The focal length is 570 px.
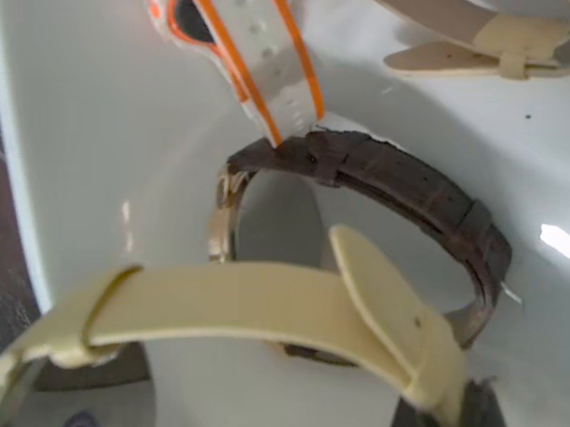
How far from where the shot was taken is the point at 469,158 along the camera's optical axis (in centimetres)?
13.2

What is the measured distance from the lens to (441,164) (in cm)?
13.8

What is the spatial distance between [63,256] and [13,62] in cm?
4.1

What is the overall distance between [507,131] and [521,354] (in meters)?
0.06

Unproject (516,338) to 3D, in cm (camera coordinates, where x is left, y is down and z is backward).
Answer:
(-5.9, 3.0, -14.4)

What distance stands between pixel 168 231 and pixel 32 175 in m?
0.03

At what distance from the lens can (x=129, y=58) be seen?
13.7 centimetres

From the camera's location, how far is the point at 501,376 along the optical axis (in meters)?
0.15

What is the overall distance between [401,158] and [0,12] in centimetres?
8.4

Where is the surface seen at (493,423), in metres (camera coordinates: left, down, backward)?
(-0.031, 0.028, -0.085)

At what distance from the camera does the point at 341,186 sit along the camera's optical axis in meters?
0.14

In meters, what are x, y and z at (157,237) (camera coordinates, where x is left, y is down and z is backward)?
(0.028, 0.004, -0.154)

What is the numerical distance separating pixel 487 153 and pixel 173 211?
78 mm

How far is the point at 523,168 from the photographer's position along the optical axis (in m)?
0.12

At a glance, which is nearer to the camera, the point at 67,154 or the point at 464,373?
the point at 464,373

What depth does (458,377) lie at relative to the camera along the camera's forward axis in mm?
88

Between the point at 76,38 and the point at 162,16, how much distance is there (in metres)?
0.02

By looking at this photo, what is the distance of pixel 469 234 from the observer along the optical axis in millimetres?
126

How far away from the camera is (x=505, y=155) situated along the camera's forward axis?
12.5cm
